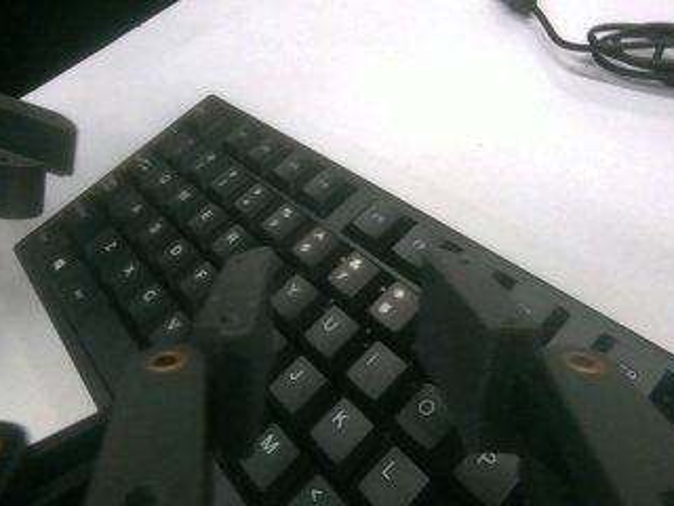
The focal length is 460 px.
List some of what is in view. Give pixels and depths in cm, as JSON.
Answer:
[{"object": "black keyboard", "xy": [177, 211], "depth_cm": 19.0}]

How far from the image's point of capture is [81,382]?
0.17 metres

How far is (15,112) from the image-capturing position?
0.17 meters

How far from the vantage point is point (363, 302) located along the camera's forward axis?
0.488ft

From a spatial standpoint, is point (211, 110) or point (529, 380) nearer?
point (529, 380)

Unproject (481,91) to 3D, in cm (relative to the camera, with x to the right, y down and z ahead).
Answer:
(7.0, -7.9, 23.0)

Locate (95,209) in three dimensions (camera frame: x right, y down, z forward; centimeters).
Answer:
(-11.2, -2.0, 20.5)

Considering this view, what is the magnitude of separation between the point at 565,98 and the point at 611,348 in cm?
13.7

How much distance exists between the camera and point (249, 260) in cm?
9.6

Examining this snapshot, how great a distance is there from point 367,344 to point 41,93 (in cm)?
32.8

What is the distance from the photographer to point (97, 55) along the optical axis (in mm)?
339

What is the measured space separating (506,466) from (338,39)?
0.26 m

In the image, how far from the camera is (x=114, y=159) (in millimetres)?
258

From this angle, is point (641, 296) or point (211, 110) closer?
point (641, 296)

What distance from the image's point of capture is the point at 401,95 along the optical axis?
0.24 metres

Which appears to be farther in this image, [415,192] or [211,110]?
[211,110]

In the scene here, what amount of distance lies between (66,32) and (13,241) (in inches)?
9.40

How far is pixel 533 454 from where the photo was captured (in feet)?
0.23
